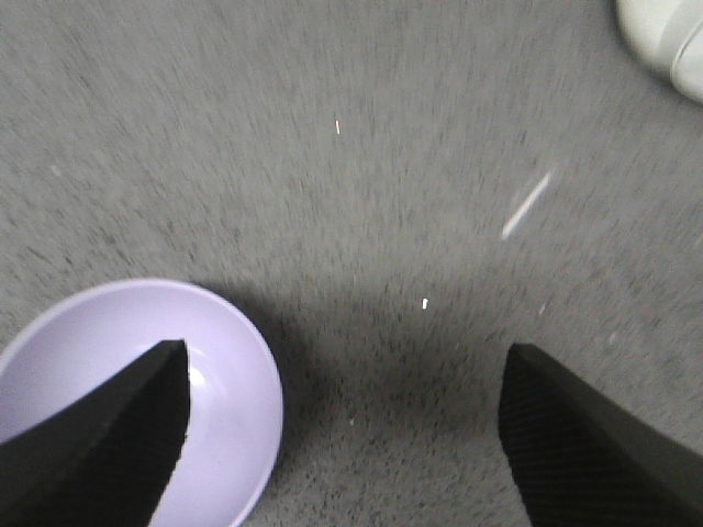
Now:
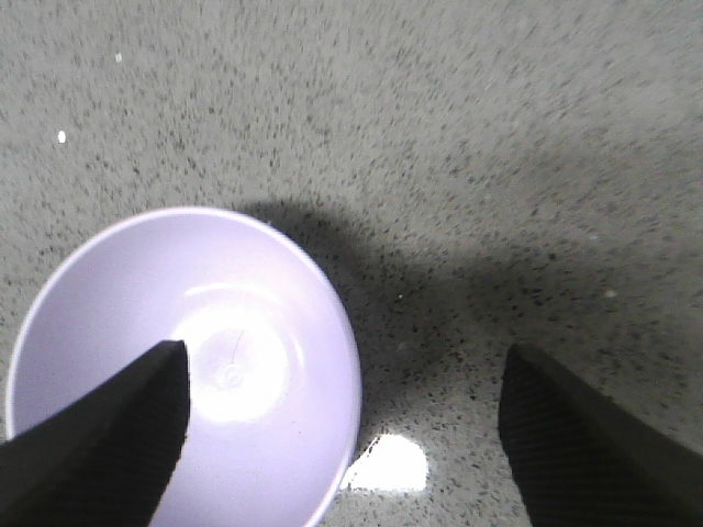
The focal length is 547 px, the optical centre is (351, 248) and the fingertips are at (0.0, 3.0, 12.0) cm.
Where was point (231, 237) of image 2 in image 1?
[170, 304]
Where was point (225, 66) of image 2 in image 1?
[152, 181]
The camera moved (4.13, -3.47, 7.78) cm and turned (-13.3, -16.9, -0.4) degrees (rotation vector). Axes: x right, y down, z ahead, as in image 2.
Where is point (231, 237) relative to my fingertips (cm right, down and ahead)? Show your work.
Match in image 1: (170, 304)
Lens distortion: small
Corrected for the turn = (170, 304) rotated by (13.3, 16.9, 0.4) degrees = (338, 175)
Parallax in x = 338 - 231 = 107 px
Pixels from centre = 338 - 351 = -13 px
Depth = (focal length * move right - pixels from centre * move ahead) / parallax = (547 * 4.13 - (-13) * 7.78) / 107 = (2259.11 - (-101.14)) / 107 = 2360.25 / 107 = 22.1 cm
Right of the camera = (x - centre x) * depth / focal length = (231 - 351) * 22.1 / 547 = -4.8 cm
Down from the camera = (y - centre y) * depth / focal length = (237 - 248) * 22.1 / 547 = -0.4 cm
Offset = (right, down, depth) - fingertips = (-4.8, -0.4, 22.1) - (0.0, 3.0, 12.0) = (-4.8, -3.4, 10.1) cm
Between the fingers? no
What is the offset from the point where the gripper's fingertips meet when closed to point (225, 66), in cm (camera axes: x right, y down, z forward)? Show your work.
Match in image 1: (152, 181)
Lens distortion: small
Corrected for the turn = (152, 181) rotated by (13.3, 16.9, 0.4) degrees = (317, 53)
Parallax in x = 317 - 225 = 92 px
Pixels from centre = 317 - 351 = -34 px
Depth = (focal length * move right - pixels from centre * move ahead) / parallax = (547 * 4.13 - (-34) * 7.78) / 92 = (2259.11 - (-264.52)) / 92 = 2523.63 / 92 = 27.4 cm
Right of the camera = (x - centre x) * depth / focal length = (225 - 351) * 27.4 / 547 = -6.3 cm
Down from the camera = (y - centre y) * depth / focal length = (66 - 248) * 27.4 / 547 = -9.1 cm
Offset = (right, down, depth) - fingertips = (-6.3, -9.1, 27.4) - (0.0, 3.0, 12.0) = (-6.3, -12.1, 15.4) cm
Between the fingers? no
